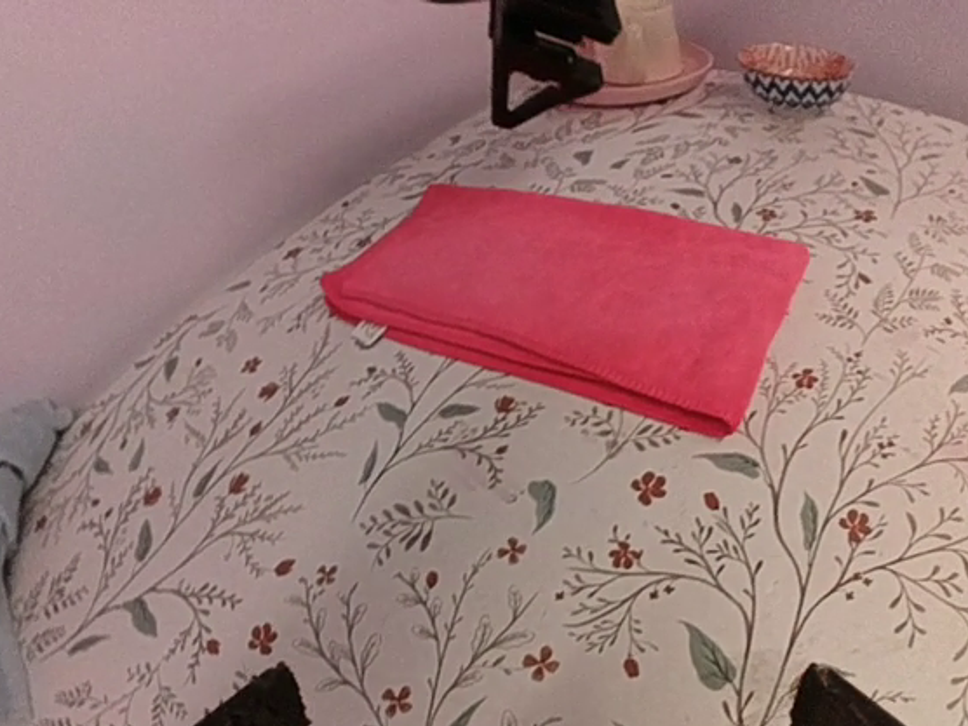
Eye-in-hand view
gripper close to the white tag at (368, 335): should it move right or left to line up?
Answer: left
From the pink towel at (639, 312), is the gripper toward the right or left edge of the image?
Answer: left
